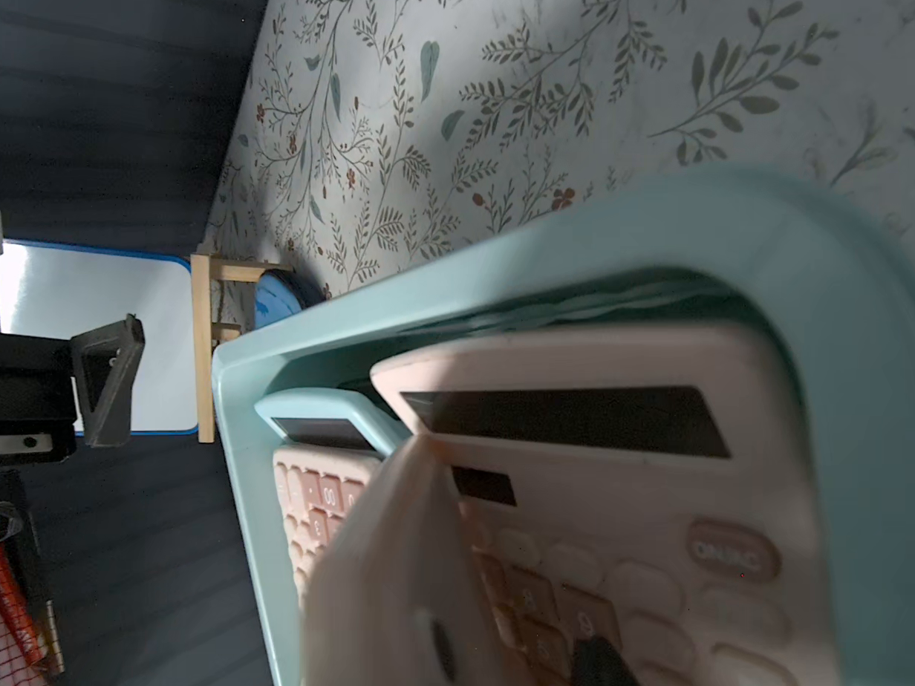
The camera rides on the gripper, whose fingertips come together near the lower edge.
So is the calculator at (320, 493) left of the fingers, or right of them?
left

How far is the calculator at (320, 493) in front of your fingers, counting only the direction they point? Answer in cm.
11.6

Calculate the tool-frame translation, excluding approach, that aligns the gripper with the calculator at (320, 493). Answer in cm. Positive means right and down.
[-7.3, 5.5]

